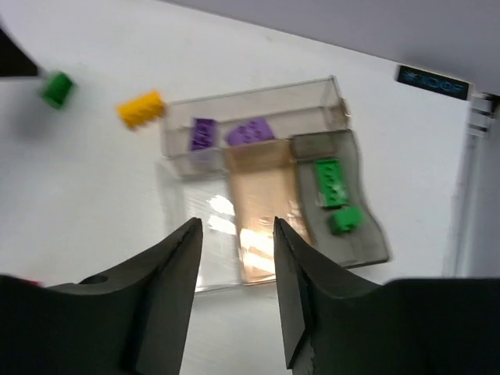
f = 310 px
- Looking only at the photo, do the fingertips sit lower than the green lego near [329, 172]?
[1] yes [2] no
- 1
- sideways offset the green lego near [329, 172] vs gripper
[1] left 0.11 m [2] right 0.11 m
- 2
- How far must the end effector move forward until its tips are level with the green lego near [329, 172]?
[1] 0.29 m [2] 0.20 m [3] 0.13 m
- 2
